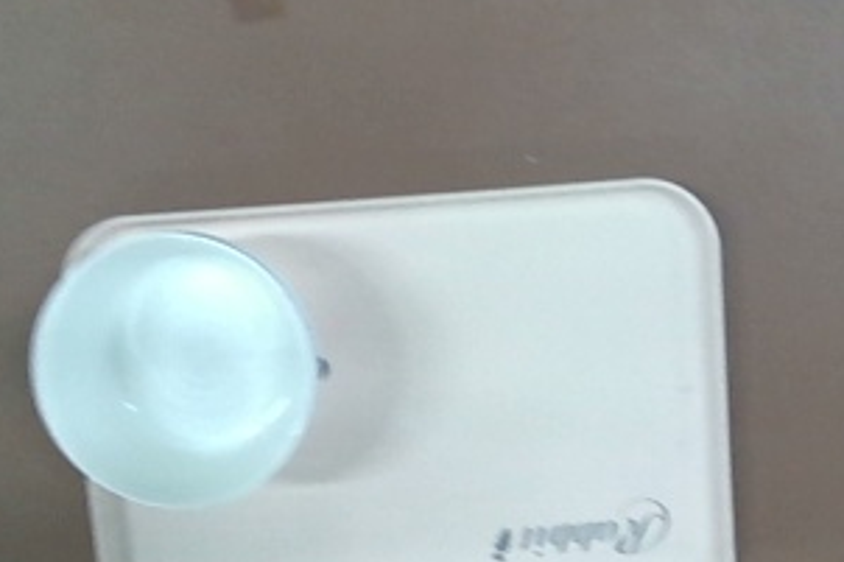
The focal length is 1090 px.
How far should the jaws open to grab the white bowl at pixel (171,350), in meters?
0.12

